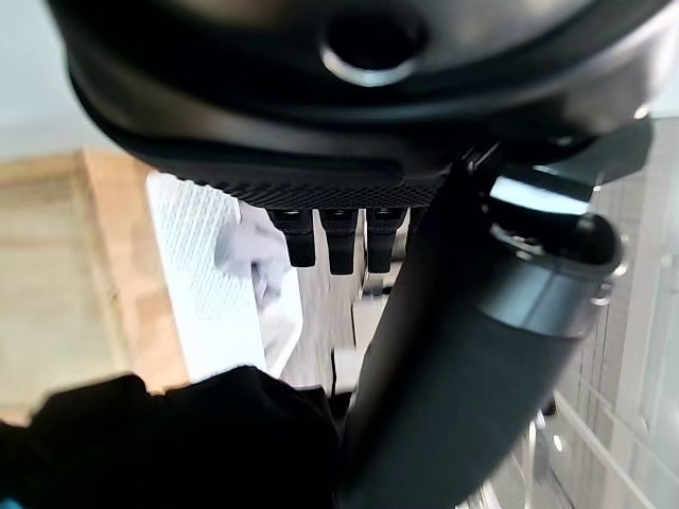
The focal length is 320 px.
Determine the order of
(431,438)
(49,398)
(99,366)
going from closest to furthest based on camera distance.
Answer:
1. (431,438)
2. (49,398)
3. (99,366)

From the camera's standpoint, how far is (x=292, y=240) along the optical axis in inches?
5.61

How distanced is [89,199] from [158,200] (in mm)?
82

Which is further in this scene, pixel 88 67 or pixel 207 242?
pixel 207 242

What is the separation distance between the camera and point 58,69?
1.504 ft

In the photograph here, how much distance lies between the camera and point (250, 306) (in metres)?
0.521

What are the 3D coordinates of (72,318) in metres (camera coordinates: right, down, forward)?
(-0.398, 0.073, 0.452)

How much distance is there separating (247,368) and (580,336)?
13.1 cm

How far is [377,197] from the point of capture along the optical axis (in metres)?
0.084

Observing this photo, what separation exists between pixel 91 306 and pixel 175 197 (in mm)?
188

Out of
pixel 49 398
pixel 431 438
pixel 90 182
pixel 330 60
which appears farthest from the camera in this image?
pixel 90 182

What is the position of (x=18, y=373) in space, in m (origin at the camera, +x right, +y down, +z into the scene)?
(-0.517, 0.164, 0.487)

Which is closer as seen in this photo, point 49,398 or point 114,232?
point 49,398

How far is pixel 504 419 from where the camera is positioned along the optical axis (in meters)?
0.065

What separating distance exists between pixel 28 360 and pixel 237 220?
383 millimetres

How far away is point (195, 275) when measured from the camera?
50.9 centimetres

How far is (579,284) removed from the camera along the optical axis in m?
0.052

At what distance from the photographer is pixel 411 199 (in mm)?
84

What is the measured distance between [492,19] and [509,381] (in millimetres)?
58

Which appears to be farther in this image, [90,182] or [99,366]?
[99,366]

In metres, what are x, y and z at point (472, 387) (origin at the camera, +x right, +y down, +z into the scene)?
(0.023, 0.024, 0.063)

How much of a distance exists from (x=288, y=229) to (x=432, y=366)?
8.4 centimetres

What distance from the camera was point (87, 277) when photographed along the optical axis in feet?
1.415
